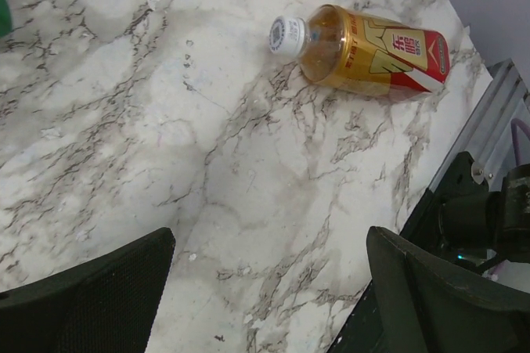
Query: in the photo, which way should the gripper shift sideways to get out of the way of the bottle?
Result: left
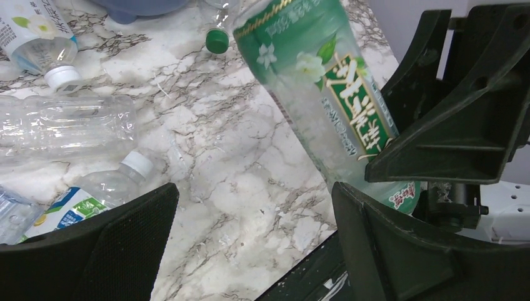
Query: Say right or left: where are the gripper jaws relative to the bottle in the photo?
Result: right
